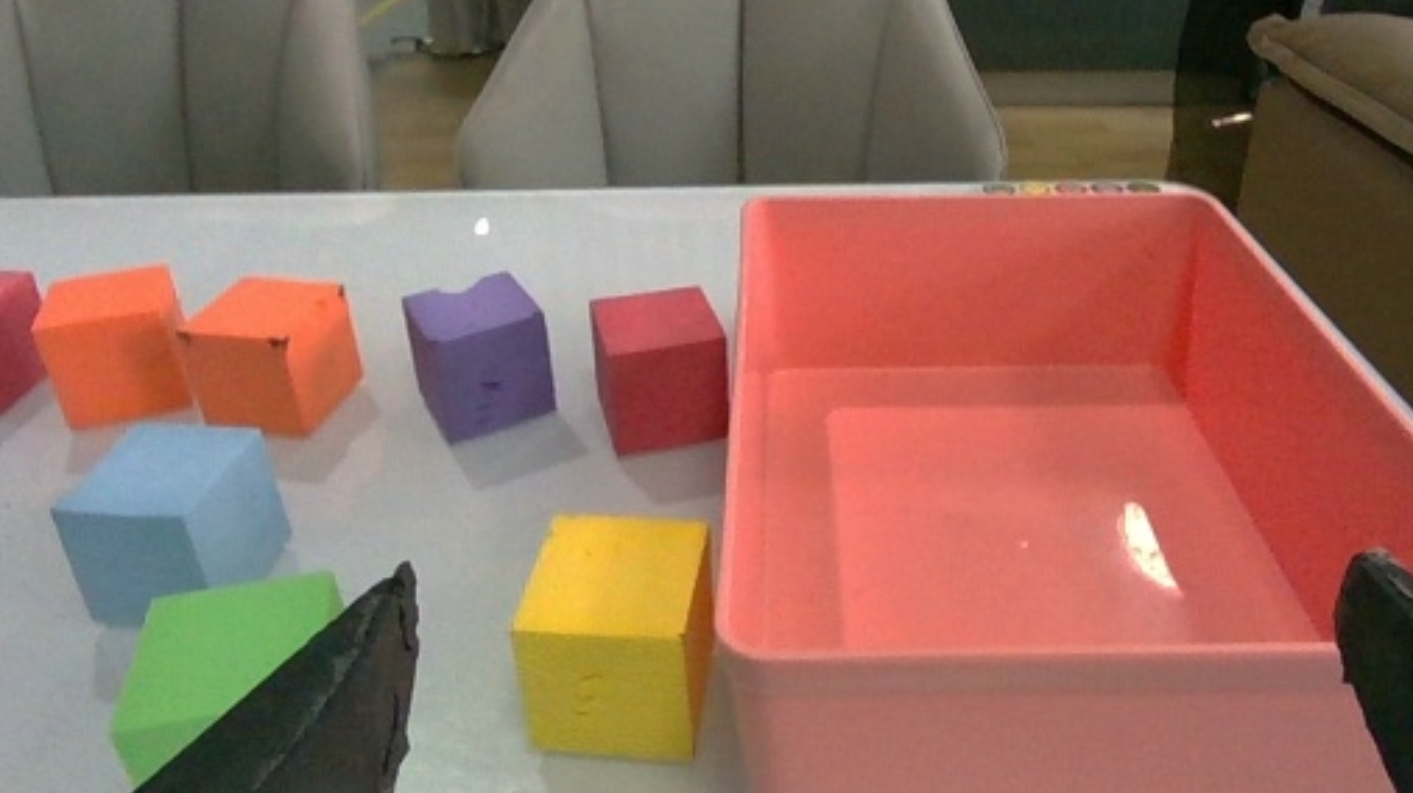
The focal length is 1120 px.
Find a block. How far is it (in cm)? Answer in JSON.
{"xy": [612, 629], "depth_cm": 37.5}
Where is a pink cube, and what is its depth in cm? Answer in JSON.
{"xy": [657, 342], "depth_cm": 54.7}
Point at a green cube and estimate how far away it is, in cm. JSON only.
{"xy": [210, 643], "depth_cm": 36.7}
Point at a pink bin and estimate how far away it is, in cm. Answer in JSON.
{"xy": [1065, 470], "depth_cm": 55.1}
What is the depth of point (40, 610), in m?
0.479
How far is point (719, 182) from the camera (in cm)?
107.6
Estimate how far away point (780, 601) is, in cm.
47.5
